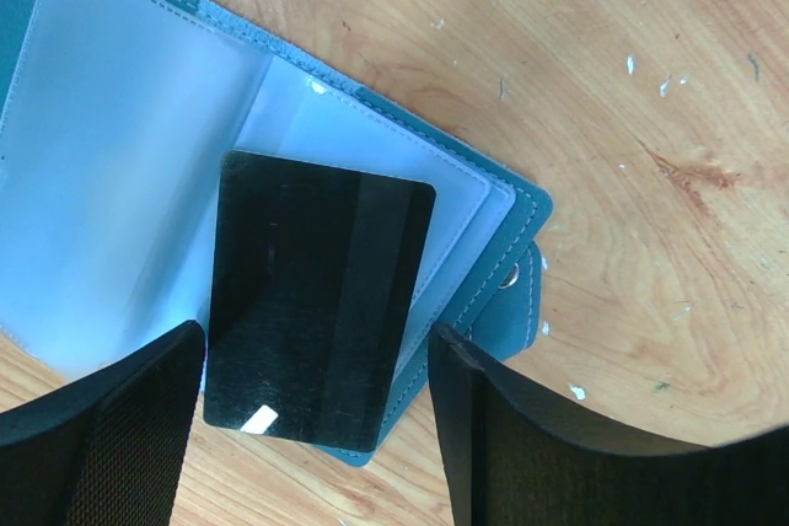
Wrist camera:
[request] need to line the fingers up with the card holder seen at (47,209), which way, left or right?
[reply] left
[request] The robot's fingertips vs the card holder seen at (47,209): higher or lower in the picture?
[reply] lower
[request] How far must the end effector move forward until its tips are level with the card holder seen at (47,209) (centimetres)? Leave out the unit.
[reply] 1.8
